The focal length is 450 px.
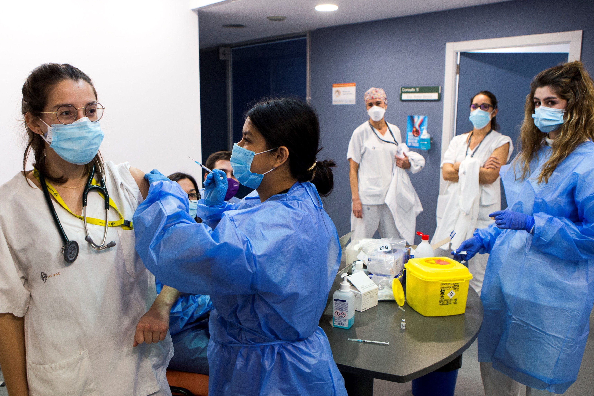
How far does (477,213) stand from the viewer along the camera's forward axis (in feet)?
11.0

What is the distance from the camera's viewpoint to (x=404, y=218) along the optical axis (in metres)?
4.00

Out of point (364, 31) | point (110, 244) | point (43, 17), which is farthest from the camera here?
point (364, 31)

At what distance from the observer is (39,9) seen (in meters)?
2.87

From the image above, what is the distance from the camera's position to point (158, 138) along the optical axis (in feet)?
12.2

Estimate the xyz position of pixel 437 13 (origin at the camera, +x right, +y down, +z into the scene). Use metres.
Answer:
(1.31, -1.72, 4.31)

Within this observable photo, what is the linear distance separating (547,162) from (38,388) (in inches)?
76.1

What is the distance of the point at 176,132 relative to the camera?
3870mm

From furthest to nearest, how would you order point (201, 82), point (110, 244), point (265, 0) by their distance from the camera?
point (201, 82) → point (265, 0) → point (110, 244)

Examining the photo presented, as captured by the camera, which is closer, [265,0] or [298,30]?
[265,0]

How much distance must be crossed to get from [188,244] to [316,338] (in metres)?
0.46

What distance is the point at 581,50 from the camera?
3626 millimetres

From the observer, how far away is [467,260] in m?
2.26

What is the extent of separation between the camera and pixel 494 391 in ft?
6.99

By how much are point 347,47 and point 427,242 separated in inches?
130

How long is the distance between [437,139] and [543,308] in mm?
2887

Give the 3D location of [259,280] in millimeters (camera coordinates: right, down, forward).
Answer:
(-87, 191, 1044)

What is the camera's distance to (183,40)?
3.87 m

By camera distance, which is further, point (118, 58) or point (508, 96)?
point (508, 96)

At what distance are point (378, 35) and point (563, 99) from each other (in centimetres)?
308

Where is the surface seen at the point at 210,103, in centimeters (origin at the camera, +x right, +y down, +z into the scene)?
(-120, -132, 631)

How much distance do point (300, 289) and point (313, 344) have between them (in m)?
0.19
